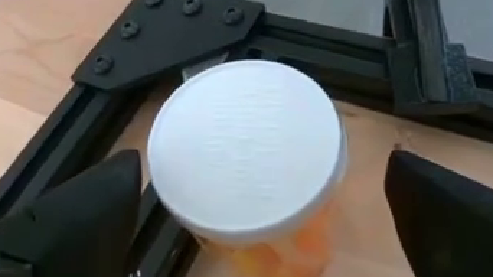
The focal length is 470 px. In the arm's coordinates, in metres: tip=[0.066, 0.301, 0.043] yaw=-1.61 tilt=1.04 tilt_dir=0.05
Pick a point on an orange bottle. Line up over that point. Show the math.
Orange bottle: at (250, 173)
Where the gripper would land: (262, 179)
Gap right in the picture ≈ -0.002 m
Gap up in the picture ≈ -0.002 m
Picture right, in the arm's axes = (cos(yaw), sin(yaw)) = (cos(-1.61), sin(-1.61)) = (-0.039, -0.999)
Picture up, in the arm's axes = (-sin(yaw), cos(yaw)) = (0.999, -0.039)
Move = gap right * picture right + gap up * picture up = -0.002 * (-0.039, -0.999) + (-0.002) * (0.999, -0.039) = (-0.002, 0.002) m
Target = tip + move = (0.066, 0.301) + (-0.002, 0.002) = (0.064, 0.303) m
Distance to move = sqrt((-0.002)^2 + 0.002^2) = 0.003 m
Lined up before the move (within 0.02 m)? 0.003 < 0.02, so yes
